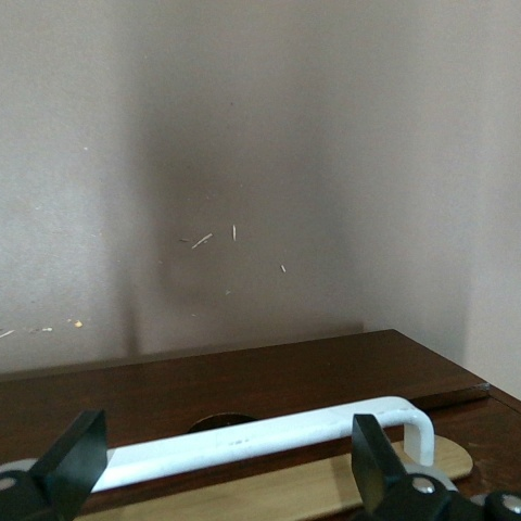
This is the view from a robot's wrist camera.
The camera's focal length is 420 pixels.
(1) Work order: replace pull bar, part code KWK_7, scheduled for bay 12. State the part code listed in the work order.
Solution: The part code is KWK_7.
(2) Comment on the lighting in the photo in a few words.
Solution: Soft and dim, with shadows on the wall.
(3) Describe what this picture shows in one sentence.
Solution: A white bar with a bent end is mounted on a light wooden board resting on a dark brown wooden surface, with two black gripper fingers in front and a scuffed pale wall behind.
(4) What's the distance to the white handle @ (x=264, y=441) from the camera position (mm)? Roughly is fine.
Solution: The white handle @ (x=264, y=441) sits about 163 mm away.
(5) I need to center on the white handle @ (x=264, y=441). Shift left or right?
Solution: That's right.
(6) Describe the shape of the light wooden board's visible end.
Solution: The visible end of the board is rounded.
